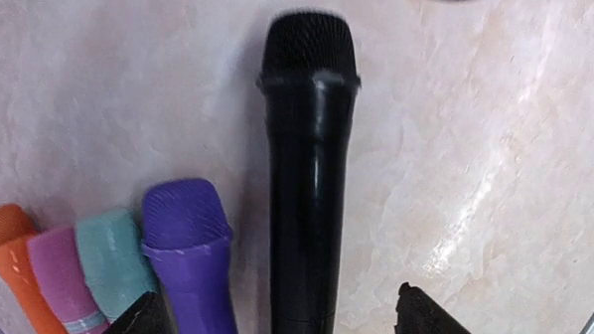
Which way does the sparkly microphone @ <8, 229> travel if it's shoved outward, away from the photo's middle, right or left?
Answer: Left.
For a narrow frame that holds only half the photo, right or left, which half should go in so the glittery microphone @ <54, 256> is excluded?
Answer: Right.
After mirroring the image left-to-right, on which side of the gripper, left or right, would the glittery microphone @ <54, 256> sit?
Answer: Right.
